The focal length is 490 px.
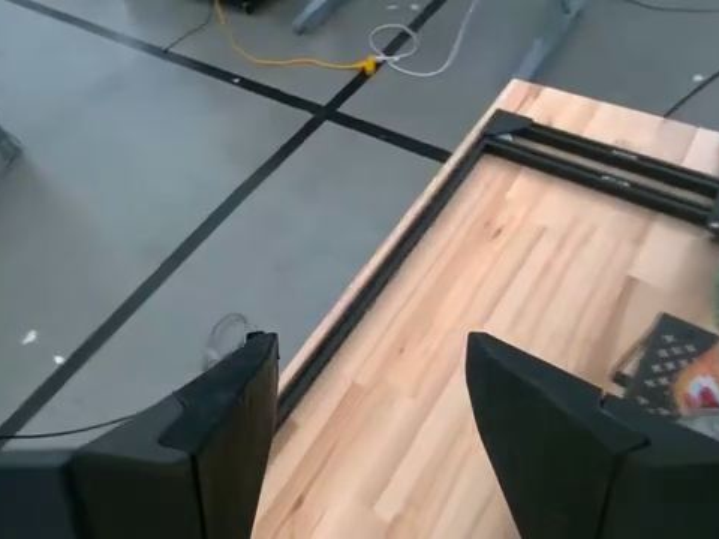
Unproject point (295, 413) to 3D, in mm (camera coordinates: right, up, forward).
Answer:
(-74, -167, 554)

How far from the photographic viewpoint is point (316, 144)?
2095mm

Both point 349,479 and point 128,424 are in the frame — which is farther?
point 349,479

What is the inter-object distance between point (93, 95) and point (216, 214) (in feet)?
4.023

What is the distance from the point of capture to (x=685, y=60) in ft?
7.034

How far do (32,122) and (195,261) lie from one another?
143.4 centimetres

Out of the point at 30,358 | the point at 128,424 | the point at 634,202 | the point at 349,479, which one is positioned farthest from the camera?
the point at 30,358

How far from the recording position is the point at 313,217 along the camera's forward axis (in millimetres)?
1859

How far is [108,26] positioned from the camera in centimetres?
289.5

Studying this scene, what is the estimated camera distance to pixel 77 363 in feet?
5.193

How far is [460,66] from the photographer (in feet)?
7.645

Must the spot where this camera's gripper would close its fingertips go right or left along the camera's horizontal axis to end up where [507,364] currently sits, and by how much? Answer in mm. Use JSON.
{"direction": "right", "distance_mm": 23}

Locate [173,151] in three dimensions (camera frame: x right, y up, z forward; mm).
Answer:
(-850, 535, 2162)

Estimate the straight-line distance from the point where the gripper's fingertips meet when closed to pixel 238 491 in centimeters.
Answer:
4.5

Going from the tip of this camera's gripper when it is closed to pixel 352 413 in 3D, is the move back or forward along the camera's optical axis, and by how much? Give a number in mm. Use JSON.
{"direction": "forward", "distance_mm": 440}

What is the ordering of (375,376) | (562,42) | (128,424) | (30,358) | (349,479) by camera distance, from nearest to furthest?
(128,424)
(349,479)
(375,376)
(30,358)
(562,42)

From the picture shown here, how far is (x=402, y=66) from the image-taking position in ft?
7.780

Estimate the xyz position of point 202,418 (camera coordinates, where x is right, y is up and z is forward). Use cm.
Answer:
(-2.2, -2.1, 6.5)

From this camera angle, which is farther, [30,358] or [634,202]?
[30,358]

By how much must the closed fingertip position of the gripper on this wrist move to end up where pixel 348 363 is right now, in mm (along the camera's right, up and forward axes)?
(-18, -93, 476)

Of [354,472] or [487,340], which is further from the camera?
[354,472]

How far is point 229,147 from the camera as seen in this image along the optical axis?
2145 mm

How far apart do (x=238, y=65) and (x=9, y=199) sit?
1.284 m

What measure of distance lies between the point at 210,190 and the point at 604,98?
168.2 centimetres

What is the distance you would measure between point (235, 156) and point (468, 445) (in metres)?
1.844

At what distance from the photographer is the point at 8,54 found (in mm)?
2793

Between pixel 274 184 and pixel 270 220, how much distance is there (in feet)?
0.637
